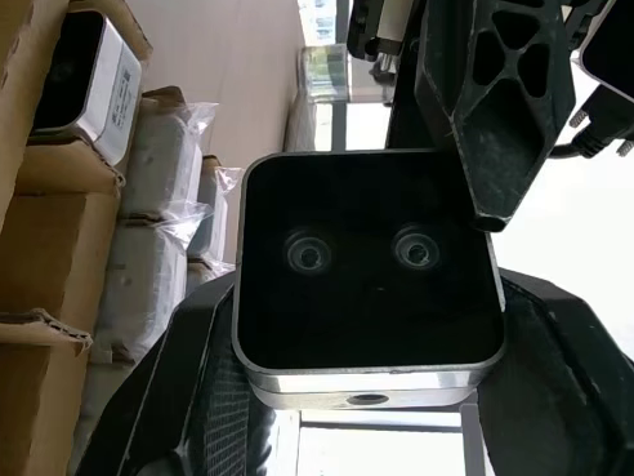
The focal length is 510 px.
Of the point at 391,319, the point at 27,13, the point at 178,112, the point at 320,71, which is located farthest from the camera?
the point at 320,71

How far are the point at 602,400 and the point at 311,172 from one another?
0.194 feet

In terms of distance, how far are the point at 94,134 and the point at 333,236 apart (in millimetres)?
90

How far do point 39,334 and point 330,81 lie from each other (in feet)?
2.16

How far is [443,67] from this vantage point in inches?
3.53

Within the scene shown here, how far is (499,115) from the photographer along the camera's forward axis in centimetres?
8.5

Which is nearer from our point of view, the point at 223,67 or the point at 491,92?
the point at 491,92

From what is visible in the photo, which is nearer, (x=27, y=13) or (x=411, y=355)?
(x=411, y=355)

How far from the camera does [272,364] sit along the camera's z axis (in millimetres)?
78

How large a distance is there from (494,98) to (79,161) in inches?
4.61

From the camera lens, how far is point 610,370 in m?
0.06

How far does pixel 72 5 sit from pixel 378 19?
0.306 ft

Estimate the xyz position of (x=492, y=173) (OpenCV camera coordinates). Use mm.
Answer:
(29, -11, 84)

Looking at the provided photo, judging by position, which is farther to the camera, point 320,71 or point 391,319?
point 320,71

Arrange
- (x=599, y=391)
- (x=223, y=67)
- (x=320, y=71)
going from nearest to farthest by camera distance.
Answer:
(x=599, y=391) < (x=223, y=67) < (x=320, y=71)

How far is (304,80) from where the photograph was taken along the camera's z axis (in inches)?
29.06

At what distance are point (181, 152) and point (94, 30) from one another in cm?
6.2

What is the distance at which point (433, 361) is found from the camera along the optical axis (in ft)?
0.26

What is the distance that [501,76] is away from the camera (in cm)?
8.3

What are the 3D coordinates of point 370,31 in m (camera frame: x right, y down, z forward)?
(0.014, -0.055, 0.135)

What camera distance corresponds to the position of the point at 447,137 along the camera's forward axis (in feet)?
0.29

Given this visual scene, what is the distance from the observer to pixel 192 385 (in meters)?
0.06

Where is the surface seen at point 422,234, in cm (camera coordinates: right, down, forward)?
(1.8, -0.1, 8.8)
